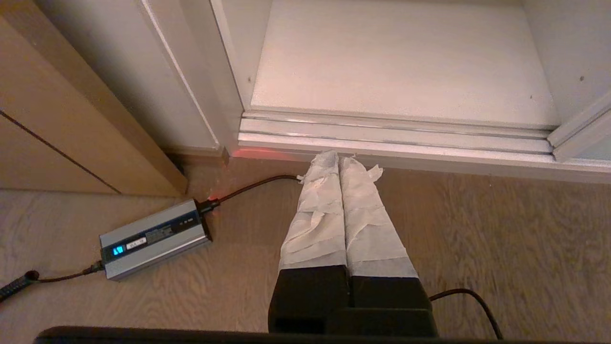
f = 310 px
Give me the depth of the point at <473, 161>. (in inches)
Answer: It's roughly 29.4 inches from the lens.
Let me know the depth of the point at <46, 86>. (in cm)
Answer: The camera is 40.1 centimeters from the point at <46, 86>.
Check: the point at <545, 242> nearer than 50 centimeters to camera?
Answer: No.
